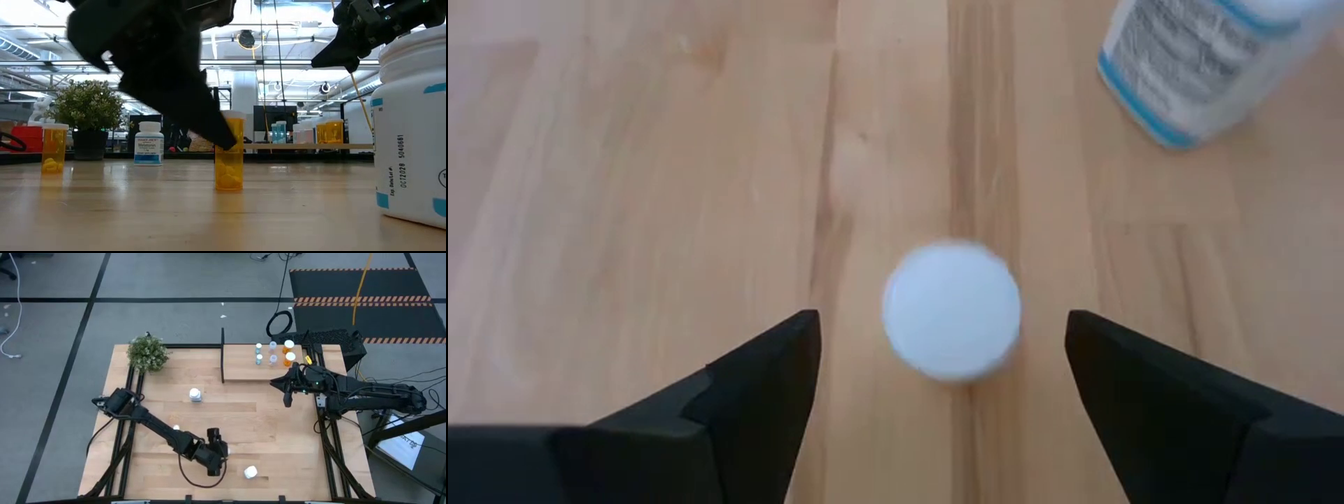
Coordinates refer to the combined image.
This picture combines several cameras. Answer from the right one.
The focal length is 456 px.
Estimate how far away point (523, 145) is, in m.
0.188
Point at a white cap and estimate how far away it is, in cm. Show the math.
Position in the image: (951, 308)
Opposite edges: (952, 241), (952, 381)
Size in the image = 381 - 241 = 140 px
True size: about 2.6 cm
Depth = focal length * true size / size in the image = 456 * 2.6 / 140 = 8.5 cm
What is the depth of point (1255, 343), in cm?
13.2
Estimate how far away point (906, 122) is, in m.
0.171
